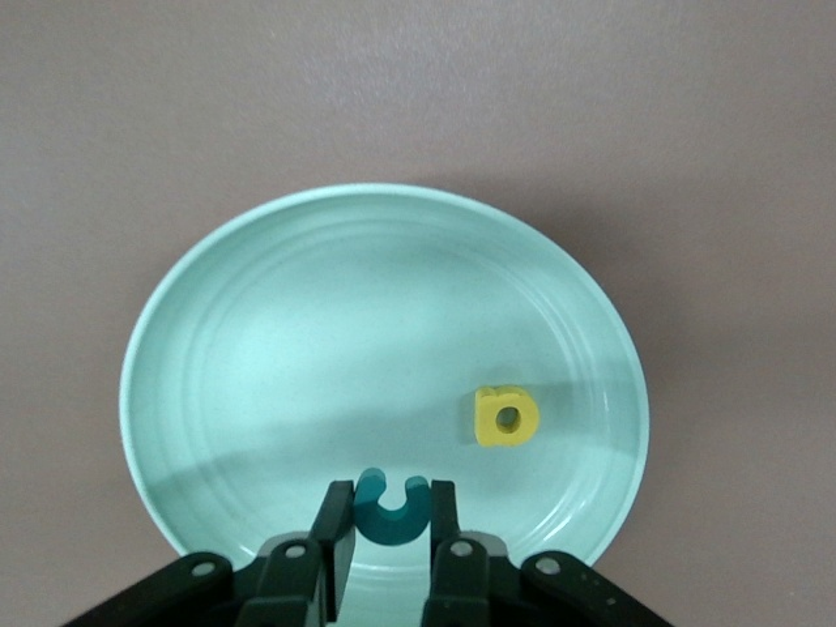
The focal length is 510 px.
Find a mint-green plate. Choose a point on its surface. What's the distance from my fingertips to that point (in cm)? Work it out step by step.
Where the fingertips would meet: pixel (390, 510), depth ≈ 16.4 cm
Mint-green plate: pixel (318, 345), depth ≈ 20.2 cm
Ahead = object depth - fingertip depth = 20.2 - 16.4 = 3.8 cm
Right of the fingertips ≈ -3.1 cm
Down from the fingertips ≈ -5.2 cm
Distance = √(ahead² + right² + down²) = √(3.8² + (-3.1)² + (-5.2)²) = 7.1 cm
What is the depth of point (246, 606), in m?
0.09
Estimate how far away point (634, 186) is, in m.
0.18
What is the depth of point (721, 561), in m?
0.24
